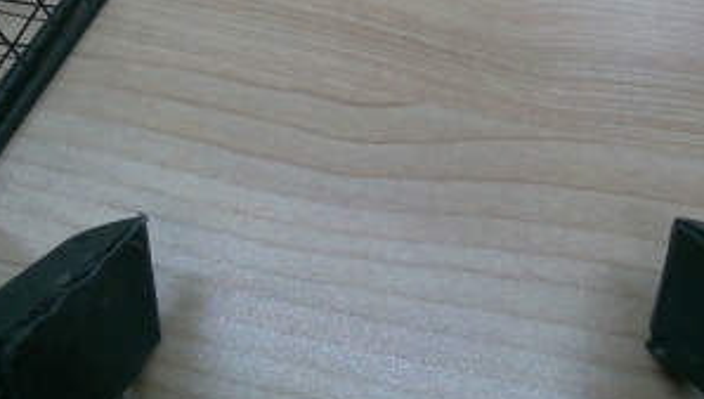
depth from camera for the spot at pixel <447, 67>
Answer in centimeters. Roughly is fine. Approximately 12 centimeters.
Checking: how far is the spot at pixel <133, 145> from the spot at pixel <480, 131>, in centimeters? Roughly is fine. The distance is about 8 centimeters.
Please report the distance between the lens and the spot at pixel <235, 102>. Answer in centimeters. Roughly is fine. Around 12 centimeters.
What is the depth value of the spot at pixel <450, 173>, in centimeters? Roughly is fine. It's roughly 11 centimeters from the lens.
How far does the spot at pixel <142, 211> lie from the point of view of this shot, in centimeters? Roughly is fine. About 11 centimeters.
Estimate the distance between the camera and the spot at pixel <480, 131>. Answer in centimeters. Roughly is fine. Roughly 12 centimeters from the viewpoint.
